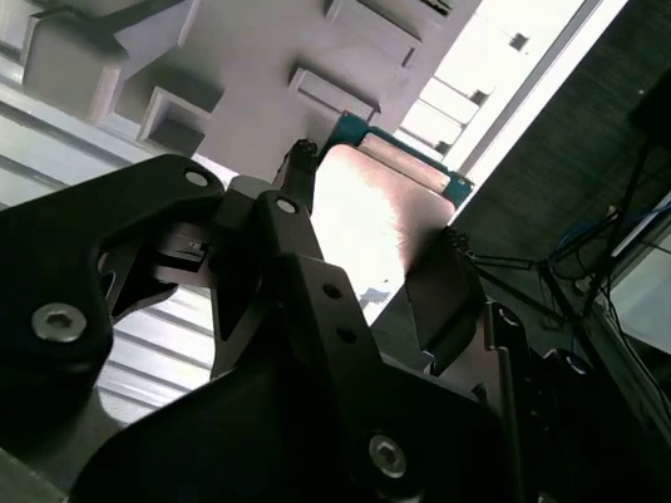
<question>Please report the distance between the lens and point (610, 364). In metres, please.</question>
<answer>Approximately 1.025 metres</answer>
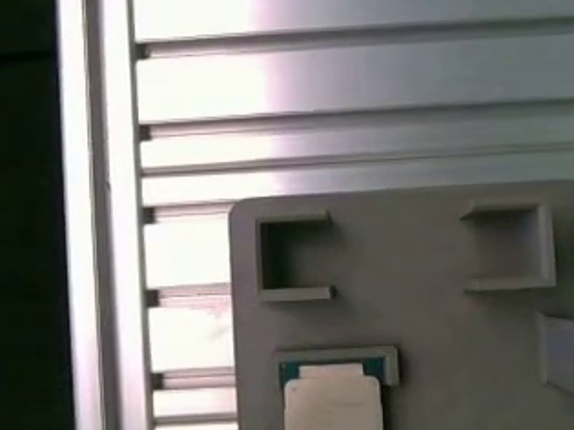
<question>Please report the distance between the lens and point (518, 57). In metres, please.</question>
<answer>Approximately 0.344 metres</answer>
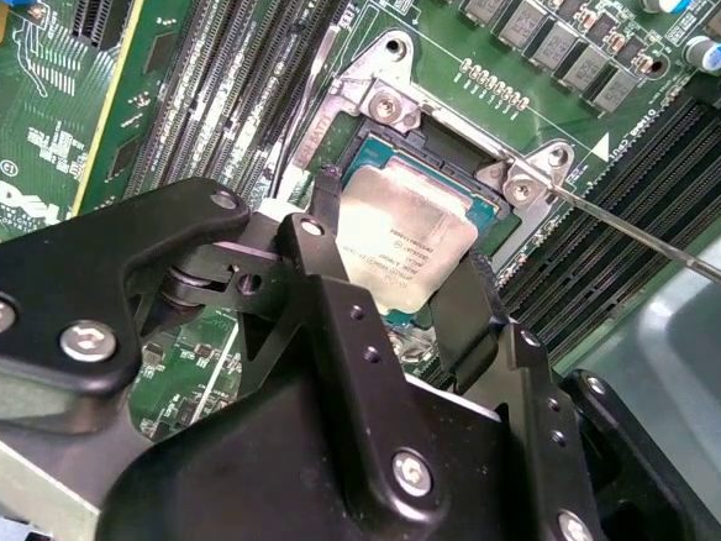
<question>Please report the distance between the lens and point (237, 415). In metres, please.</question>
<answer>Approximately 0.066 metres</answer>
